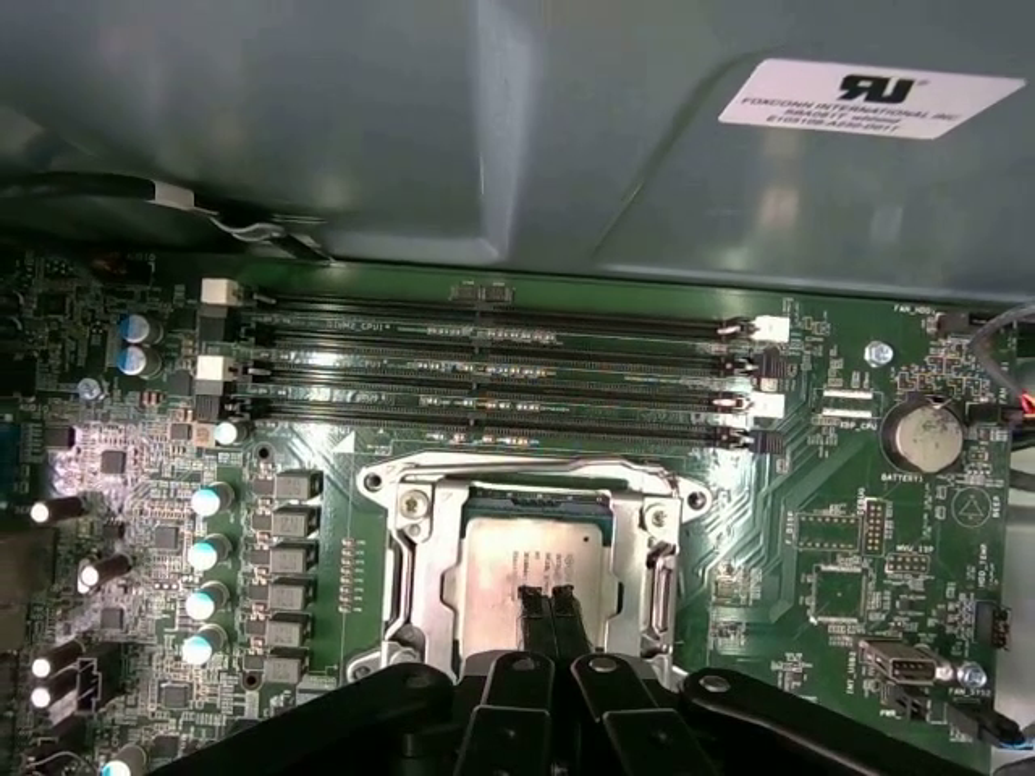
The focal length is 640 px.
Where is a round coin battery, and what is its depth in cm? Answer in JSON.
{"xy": [920, 434], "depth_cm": 18.7}
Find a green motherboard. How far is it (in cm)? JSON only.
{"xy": [841, 535], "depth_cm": 19.2}
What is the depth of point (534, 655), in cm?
12.0
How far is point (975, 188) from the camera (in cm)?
10.5
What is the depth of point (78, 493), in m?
0.185
